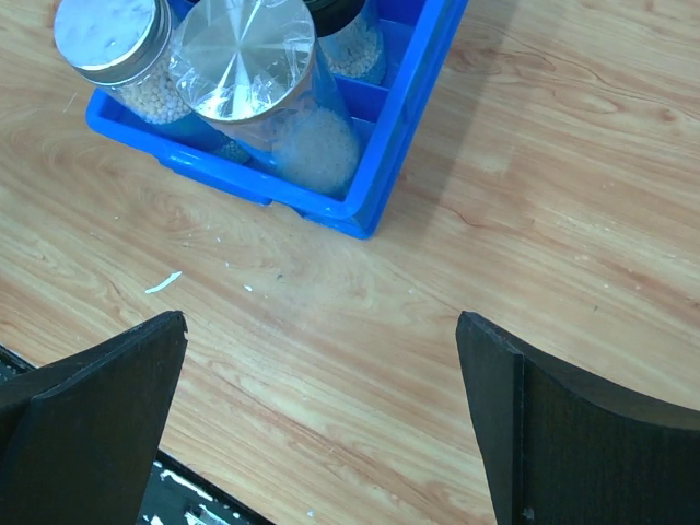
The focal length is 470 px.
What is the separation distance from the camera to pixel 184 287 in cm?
36.4

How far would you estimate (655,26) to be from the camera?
0.33 metres

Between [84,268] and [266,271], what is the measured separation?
0.524 ft

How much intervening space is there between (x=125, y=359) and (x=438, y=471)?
10.25 inches

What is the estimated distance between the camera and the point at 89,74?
0.23m

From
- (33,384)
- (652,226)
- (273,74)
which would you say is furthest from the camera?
(652,226)

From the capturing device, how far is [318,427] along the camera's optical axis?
33.0cm

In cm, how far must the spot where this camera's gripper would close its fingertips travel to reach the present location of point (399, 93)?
16.7

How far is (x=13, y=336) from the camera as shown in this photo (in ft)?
1.26

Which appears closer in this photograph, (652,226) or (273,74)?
(273,74)

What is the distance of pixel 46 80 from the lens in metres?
0.42

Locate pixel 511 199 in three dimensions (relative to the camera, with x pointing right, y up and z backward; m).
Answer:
(0.112, 0.044, -0.330)

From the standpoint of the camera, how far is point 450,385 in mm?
319

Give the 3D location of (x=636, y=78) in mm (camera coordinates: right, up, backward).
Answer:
(199, 128, -328)

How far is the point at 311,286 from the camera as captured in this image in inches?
13.62

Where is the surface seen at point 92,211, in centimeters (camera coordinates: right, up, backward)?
(-21.8, 4.3, -38.9)

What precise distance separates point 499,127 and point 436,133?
0.04 m

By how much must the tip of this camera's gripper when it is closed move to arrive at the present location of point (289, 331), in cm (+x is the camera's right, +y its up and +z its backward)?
(-3.5, -3.2, -19.5)

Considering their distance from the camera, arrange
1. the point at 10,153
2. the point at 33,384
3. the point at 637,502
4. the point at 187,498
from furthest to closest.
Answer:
1. the point at 10,153
2. the point at 187,498
3. the point at 33,384
4. the point at 637,502

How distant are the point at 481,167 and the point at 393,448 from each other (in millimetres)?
205

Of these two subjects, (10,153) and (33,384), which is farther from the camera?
(10,153)

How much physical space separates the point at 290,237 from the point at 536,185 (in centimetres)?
18.0

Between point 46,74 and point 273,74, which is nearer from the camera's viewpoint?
point 273,74

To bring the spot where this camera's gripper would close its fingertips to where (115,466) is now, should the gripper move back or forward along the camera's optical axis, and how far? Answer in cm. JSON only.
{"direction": "back", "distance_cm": 4.8}

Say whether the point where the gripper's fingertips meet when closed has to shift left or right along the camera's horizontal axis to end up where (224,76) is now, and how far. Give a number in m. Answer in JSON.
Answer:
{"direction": "left", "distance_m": 0.044}

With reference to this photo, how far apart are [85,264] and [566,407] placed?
39.7 cm

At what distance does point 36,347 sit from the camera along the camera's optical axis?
37.9 cm
